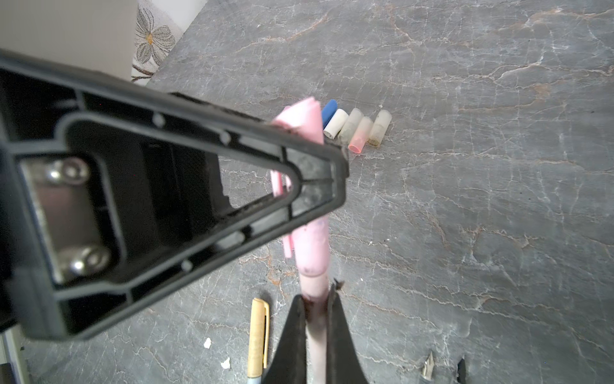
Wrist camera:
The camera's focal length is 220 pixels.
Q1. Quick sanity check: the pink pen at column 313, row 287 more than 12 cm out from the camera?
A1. No

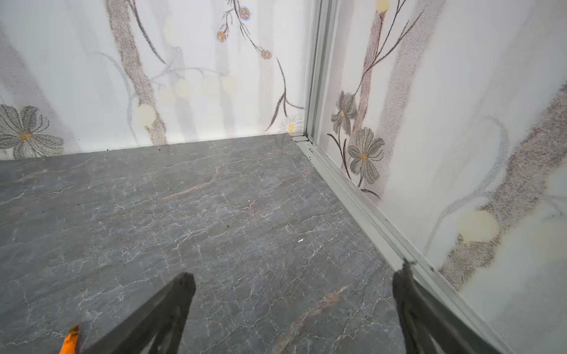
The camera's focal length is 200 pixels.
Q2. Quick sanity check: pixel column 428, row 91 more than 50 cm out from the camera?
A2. No

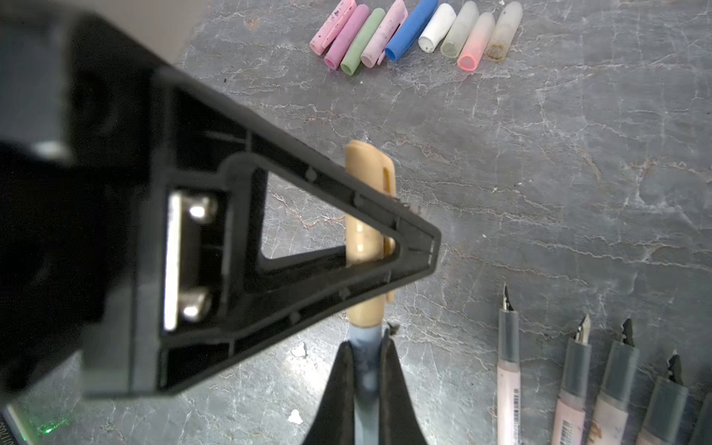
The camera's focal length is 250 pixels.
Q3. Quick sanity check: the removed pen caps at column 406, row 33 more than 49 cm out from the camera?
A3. No

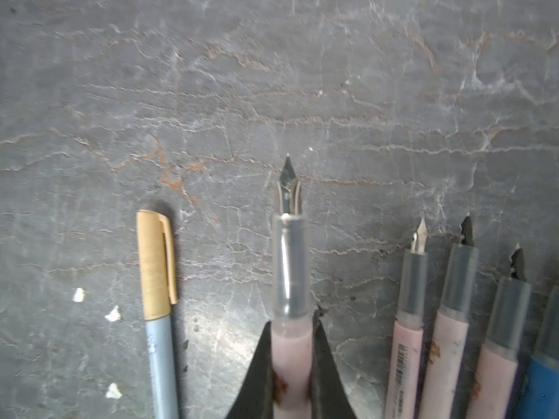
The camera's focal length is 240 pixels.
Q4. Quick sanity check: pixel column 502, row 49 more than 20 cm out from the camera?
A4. No

